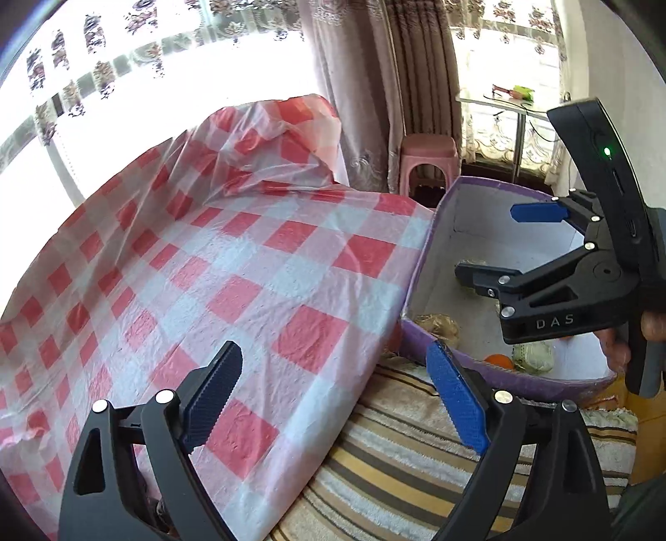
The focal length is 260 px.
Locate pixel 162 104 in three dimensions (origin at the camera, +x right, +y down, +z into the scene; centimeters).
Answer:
(-47.7, -47.5, 46.8)

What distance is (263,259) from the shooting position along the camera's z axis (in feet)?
1.034

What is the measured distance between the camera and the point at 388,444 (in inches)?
5.96

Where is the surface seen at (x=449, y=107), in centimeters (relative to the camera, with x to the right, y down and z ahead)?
(66.4, -97.4, 113.1)

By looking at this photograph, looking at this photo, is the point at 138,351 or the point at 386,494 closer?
the point at 386,494

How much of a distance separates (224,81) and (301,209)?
65.0cm

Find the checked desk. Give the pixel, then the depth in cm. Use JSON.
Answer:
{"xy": [233, 266], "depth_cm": 31.9}

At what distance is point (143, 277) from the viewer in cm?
35.7

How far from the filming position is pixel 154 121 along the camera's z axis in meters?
0.473

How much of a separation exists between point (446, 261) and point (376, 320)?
235 mm

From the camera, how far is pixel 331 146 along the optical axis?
430 millimetres

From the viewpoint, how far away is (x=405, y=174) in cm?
115.7

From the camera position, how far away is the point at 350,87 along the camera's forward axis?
0.821 m

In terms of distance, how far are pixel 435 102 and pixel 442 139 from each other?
32.9cm

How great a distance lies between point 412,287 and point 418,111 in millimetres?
1497

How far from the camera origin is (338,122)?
0.414 meters

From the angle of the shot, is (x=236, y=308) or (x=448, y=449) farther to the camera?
(x=236, y=308)

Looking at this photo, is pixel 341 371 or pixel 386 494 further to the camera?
pixel 341 371
